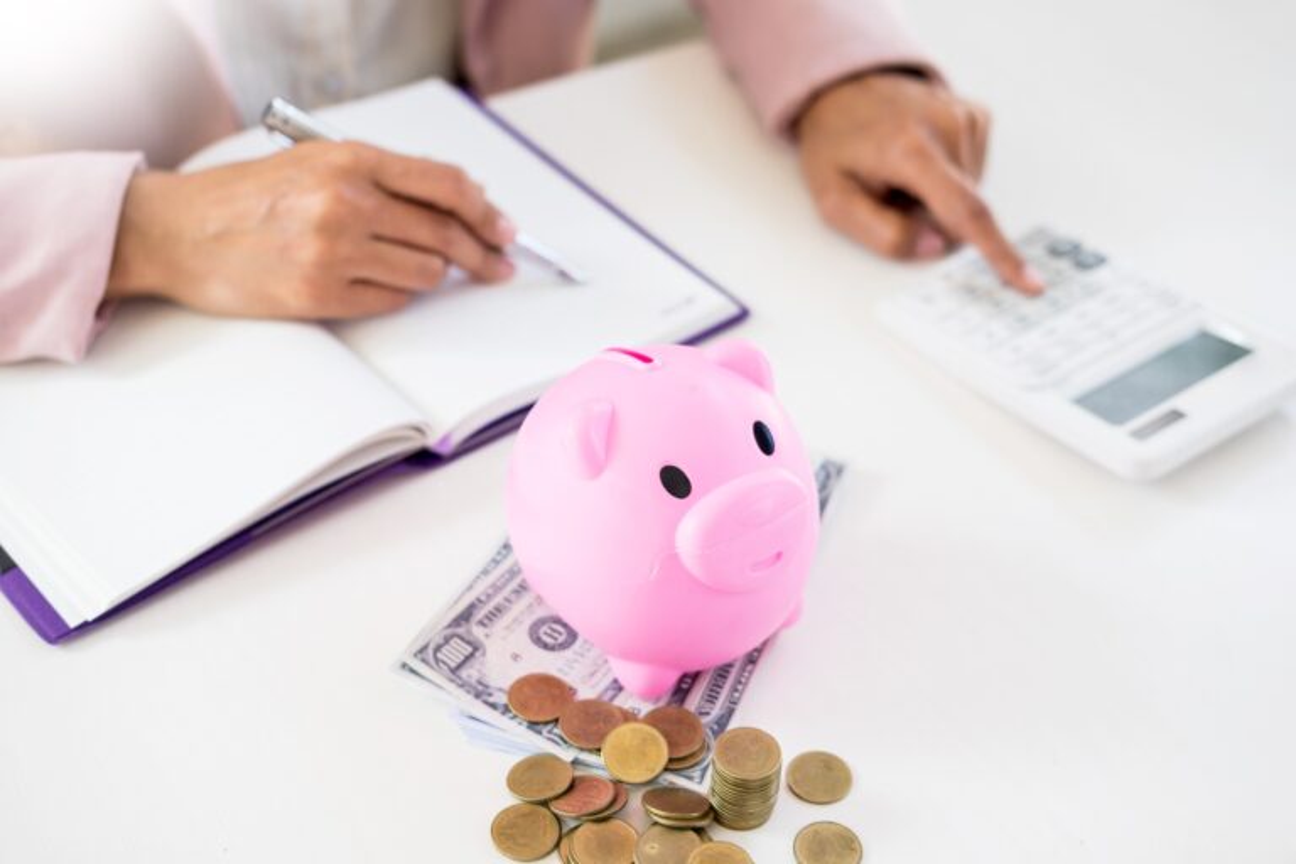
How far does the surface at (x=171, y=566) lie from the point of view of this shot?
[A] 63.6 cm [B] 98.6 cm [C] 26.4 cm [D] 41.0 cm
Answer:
A
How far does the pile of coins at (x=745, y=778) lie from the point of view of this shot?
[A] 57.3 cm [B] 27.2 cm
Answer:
A
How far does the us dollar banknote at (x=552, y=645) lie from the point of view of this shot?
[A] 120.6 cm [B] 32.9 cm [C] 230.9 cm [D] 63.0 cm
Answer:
D
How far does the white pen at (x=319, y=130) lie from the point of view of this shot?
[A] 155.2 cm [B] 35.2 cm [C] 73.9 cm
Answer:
C
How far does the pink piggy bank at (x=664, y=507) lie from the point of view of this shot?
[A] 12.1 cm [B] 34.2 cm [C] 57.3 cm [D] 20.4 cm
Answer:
C
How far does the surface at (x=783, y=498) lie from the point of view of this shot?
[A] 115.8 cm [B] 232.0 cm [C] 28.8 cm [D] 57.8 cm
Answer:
D
